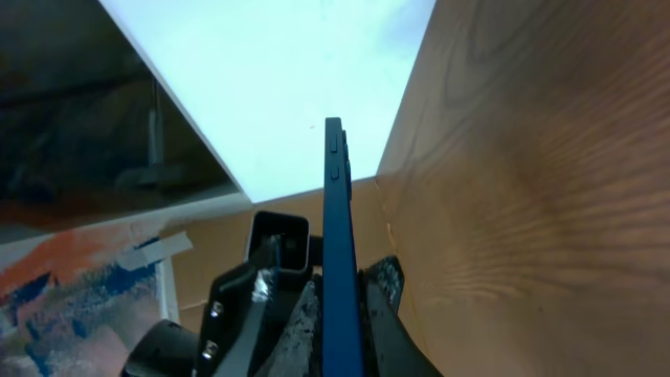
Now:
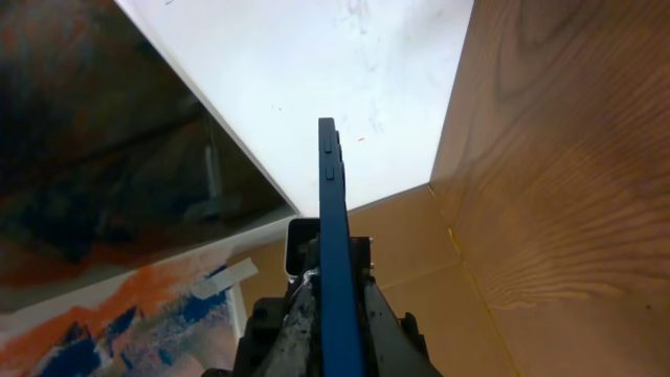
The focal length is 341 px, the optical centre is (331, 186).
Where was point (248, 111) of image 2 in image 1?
[195, 78]
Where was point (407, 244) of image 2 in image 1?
hidden
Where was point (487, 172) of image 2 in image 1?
[427, 173]
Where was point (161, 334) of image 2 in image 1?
[77, 304]
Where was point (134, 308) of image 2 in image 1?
[47, 274]
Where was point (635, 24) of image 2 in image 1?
[563, 54]
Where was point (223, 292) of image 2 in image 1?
[152, 265]
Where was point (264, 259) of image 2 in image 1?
[200, 235]
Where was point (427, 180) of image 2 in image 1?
[374, 174]
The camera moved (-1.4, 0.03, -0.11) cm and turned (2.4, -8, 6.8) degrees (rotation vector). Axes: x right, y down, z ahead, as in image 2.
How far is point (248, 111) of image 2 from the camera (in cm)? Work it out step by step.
Match in image 1: (195, 78)
Lens distortion: small
Corrected for the turn = (195, 78) rotated by (-2.4, 8, -6.8) degrees = (239, 111)
Parallax in x = 239 - 248 = -9 px, too small to triangulate
Estimated depth ≈ 47.5 cm
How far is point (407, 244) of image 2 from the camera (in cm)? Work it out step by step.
Match in image 1: hidden, so can't triangulate
Estimated depth ≈ 88.1 cm
